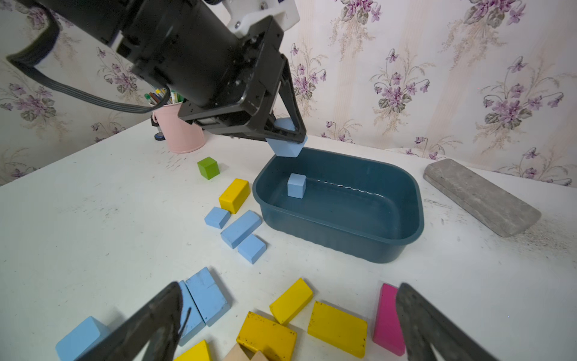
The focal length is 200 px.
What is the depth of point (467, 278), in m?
0.28
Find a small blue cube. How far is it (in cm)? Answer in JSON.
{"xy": [297, 179], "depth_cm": 38.5}
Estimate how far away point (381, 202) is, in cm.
37.9
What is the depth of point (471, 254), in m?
0.30
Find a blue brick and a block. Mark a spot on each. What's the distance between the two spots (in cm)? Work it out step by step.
Blue brick: pixel (209, 298), depth ≈ 24.3 cm
Block: pixel (333, 326), depth ≈ 22.3 cm
Difference in the image plane ≈ 14.6 cm
Depth difference = 24.3 − 22.3 = 2.0 cm
Straight-line distance = √(difference in the image plane² + depth difference²) = √(14.6² + 2.0²) = 14.7 cm
